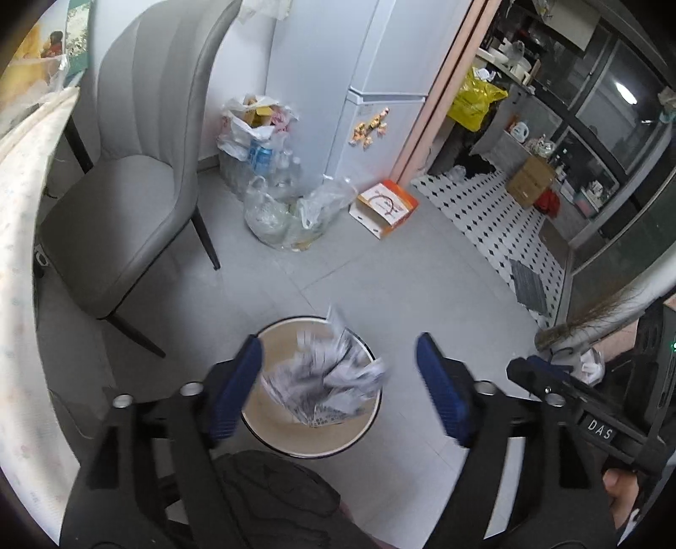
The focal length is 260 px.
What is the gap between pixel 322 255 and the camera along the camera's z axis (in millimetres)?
1027

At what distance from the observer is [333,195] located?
0.851m

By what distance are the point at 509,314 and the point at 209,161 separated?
170.0 cm

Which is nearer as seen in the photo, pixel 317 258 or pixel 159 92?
pixel 159 92

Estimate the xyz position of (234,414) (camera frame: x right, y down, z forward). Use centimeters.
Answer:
(-3.7, 5.2, 7.8)

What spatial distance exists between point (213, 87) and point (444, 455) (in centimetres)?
166.9

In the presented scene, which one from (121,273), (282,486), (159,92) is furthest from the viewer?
(159,92)

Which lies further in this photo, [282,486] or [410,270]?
[410,270]

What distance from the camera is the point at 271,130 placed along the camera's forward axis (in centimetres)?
82.3

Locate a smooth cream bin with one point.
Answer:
(270, 427)

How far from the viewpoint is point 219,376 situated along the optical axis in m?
0.080

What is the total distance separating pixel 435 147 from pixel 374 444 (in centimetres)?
149.9

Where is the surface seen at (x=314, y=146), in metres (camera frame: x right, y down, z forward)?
(-0.091, -0.478, 0.921)

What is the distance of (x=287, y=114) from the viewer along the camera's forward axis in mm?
893

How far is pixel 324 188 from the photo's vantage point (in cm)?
85.2

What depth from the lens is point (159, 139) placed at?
0.490 metres

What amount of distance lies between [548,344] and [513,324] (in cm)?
26.5

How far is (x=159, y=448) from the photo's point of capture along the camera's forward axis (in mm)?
518
